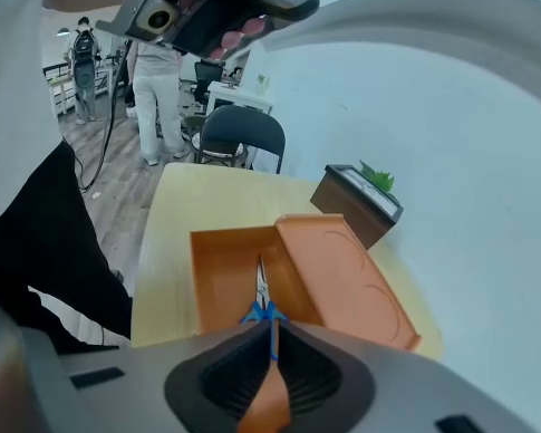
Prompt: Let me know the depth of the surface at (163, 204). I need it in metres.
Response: 0.303 m

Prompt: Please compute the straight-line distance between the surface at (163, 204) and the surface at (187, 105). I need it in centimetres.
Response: 368.9 cm

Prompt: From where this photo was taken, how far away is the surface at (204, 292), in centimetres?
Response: 20.7 cm

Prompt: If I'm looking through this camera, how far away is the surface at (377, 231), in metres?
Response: 0.346 m

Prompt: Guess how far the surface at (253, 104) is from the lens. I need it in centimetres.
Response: 151.5 cm

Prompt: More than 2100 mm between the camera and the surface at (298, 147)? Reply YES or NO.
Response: NO

